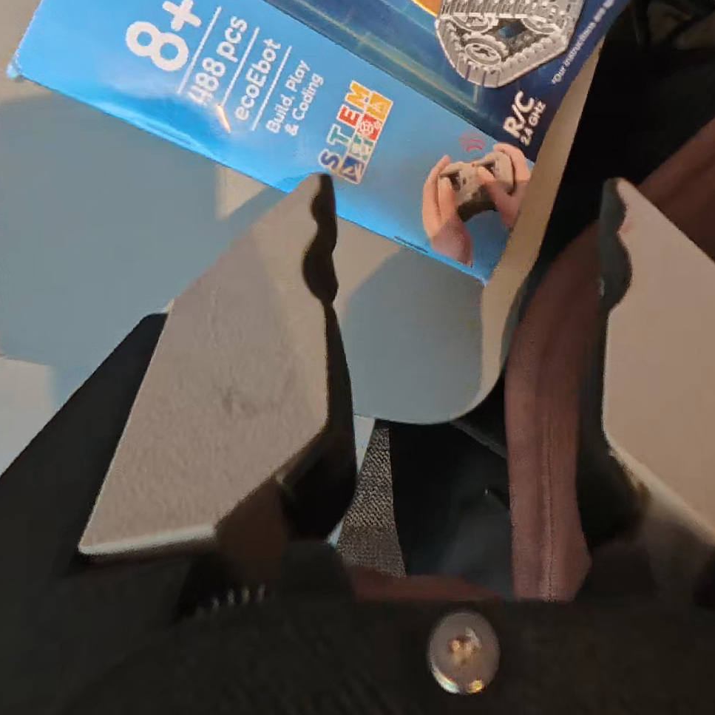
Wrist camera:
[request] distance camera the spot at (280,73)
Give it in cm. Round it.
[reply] 14 cm.
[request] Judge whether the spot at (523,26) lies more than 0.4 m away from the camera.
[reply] No.
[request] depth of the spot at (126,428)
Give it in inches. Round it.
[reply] 3 in.
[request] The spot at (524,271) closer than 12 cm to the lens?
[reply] No.
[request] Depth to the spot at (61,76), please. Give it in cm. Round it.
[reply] 13 cm.
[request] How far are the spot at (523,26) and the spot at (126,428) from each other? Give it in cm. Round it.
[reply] 15 cm.
